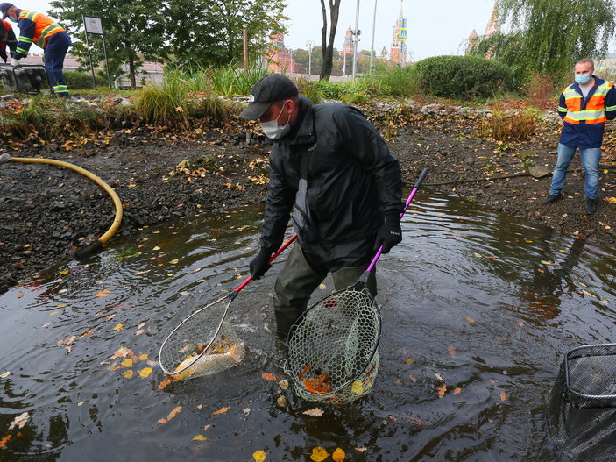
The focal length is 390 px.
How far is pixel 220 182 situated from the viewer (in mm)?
8312

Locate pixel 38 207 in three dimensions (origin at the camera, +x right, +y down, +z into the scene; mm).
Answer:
(-4175, -369, 6267)

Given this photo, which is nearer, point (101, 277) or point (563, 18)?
point (101, 277)

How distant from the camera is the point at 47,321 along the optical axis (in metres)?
4.15

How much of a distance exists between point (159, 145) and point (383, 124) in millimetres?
7122

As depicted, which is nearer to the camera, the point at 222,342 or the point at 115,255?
the point at 222,342

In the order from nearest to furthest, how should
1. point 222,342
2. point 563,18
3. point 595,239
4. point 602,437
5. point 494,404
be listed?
point 602,437, point 494,404, point 222,342, point 595,239, point 563,18

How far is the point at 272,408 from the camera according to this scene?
121 inches

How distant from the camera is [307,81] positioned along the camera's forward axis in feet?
43.1

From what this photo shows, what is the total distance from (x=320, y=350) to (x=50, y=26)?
1131 centimetres

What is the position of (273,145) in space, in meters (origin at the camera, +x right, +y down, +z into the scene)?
(-0.27, -0.68, 3.09)

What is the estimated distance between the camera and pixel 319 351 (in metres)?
3.29

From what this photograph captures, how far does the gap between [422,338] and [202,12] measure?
20161 millimetres

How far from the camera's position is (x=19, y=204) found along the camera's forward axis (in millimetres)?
6224

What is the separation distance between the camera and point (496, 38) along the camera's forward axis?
18.5 m

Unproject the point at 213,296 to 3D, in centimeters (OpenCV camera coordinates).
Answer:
(-109, 77, 459)

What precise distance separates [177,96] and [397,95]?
919cm

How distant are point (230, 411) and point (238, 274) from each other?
86.8 inches

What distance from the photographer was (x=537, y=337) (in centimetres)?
376

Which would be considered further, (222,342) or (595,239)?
(595,239)

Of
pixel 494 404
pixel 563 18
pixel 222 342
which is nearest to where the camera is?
pixel 494 404

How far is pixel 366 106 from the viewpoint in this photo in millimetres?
13496

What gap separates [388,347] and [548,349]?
1511 mm
